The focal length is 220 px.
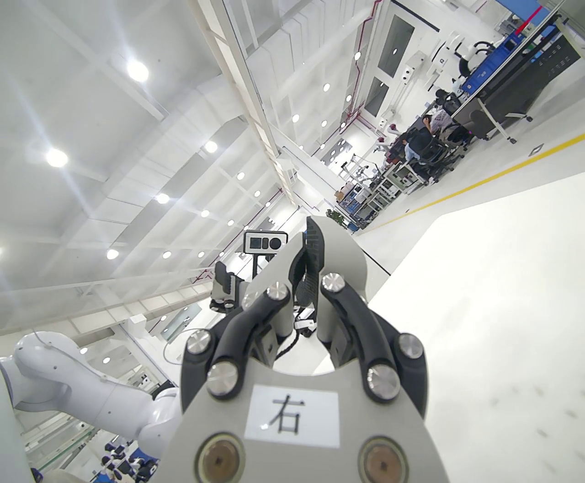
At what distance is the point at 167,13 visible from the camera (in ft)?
7.30

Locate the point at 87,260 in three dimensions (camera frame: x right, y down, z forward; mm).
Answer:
(-3628, 502, 3471)

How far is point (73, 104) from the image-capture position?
2.11 meters

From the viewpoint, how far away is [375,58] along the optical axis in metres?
6.05

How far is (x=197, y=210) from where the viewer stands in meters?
4.98

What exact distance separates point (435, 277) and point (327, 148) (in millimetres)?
7307

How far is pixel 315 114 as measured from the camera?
237.44 inches

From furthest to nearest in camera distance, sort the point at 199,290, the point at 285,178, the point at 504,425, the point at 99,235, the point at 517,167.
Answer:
the point at 199,290
the point at 285,178
the point at 99,235
the point at 517,167
the point at 504,425

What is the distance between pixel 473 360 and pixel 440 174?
5272mm

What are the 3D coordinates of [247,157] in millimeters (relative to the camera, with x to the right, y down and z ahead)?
(-1186, -1768, 5199)

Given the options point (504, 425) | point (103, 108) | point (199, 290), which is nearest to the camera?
point (504, 425)

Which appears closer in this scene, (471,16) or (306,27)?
(306,27)

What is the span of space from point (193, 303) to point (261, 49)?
669.3 centimetres

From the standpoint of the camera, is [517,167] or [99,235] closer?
[517,167]

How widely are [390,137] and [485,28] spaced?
3162 millimetres

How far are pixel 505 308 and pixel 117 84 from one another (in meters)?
3.58

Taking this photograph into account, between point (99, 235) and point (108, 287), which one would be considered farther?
point (108, 287)

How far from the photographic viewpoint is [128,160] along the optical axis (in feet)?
9.75

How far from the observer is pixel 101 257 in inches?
144.80

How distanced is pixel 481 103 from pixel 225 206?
535.1cm

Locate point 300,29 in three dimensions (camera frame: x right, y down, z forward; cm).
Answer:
(3.8, -343.5, 352.2)

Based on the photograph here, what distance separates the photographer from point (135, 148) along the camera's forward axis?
2981mm

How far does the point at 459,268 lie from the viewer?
400mm
